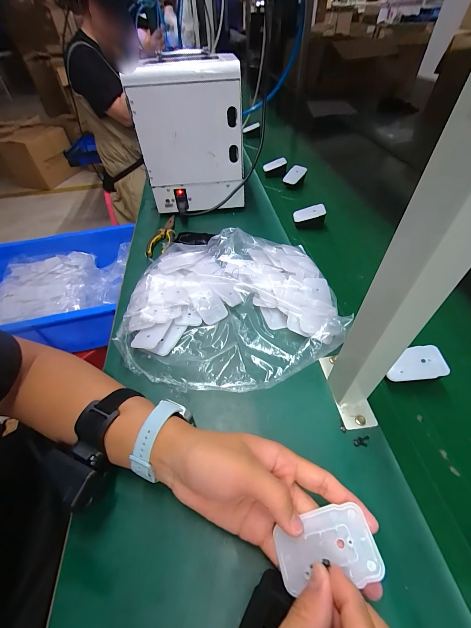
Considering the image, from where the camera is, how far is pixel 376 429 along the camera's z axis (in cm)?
31.4

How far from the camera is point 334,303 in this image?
16.62 inches

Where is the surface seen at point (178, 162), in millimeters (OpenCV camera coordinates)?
(-122, -327, 574)

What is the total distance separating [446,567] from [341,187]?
79.7 cm

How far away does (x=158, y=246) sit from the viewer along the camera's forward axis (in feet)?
1.815

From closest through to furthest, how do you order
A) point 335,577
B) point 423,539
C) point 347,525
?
1. point 335,577
2. point 347,525
3. point 423,539

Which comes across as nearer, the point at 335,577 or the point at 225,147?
the point at 335,577

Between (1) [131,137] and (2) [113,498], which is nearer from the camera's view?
(2) [113,498]

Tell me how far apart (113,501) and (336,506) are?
22.4cm

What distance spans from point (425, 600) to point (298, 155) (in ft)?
4.581

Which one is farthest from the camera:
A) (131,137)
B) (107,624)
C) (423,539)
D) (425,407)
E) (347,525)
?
(131,137)

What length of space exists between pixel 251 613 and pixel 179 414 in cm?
17.0

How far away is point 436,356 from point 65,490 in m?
0.430

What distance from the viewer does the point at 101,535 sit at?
0.859ft

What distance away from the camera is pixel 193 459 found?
0.210 m

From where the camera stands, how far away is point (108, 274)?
737mm

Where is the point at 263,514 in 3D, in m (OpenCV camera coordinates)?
(0.023, 0.163, 0.217)

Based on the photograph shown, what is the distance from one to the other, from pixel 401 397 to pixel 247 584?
0.265 metres

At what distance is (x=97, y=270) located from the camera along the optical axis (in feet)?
2.383

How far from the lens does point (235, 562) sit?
24.4 centimetres

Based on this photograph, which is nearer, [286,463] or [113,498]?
[286,463]

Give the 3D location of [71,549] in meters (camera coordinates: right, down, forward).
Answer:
(-0.155, 0.223, 0.253)

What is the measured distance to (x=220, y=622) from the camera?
220mm
